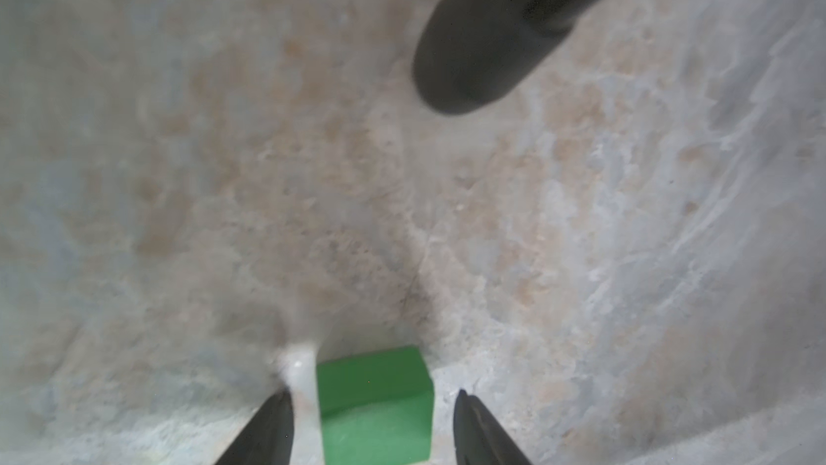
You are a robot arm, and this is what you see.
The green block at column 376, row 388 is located 16 mm from the end effector's fingertips.
